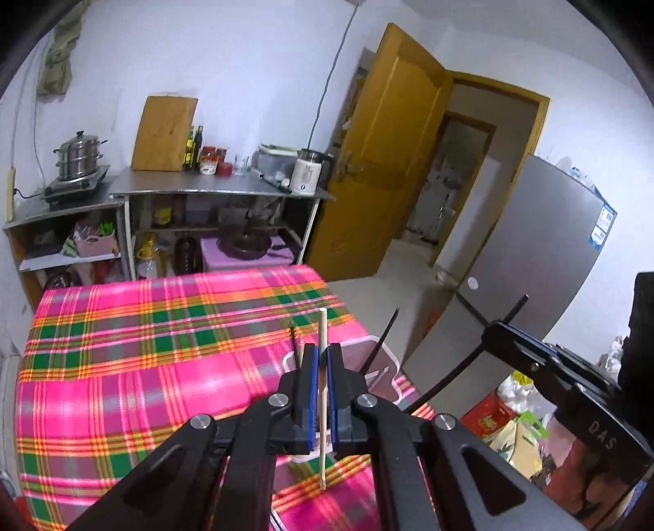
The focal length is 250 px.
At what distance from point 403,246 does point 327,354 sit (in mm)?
3424

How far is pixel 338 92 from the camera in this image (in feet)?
4.510

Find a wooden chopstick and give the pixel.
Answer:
(323, 327)

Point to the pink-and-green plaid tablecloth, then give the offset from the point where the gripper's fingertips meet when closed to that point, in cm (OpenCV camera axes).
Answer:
(123, 368), offset (-33.3, 10.2, 17.0)

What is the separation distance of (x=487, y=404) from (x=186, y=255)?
1.990m

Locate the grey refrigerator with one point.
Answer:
(552, 266)

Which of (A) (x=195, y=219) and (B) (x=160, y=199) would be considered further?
(A) (x=195, y=219)

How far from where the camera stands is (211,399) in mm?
329

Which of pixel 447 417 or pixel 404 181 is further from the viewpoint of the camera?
pixel 404 181

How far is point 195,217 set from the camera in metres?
1.326

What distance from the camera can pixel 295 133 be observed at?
1451mm

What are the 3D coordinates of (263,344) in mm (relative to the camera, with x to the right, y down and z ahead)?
(-115, 109, 454)

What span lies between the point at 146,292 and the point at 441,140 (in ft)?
12.075

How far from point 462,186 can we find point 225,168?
3.584 meters

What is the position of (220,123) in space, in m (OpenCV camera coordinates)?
(-0.611, -0.953, 1.160)

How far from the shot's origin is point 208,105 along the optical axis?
1.049m

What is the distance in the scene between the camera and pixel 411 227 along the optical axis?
359.4cm

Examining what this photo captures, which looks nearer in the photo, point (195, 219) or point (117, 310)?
point (117, 310)

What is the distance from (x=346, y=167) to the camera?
4.623 ft

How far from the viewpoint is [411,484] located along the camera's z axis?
4.5 cm
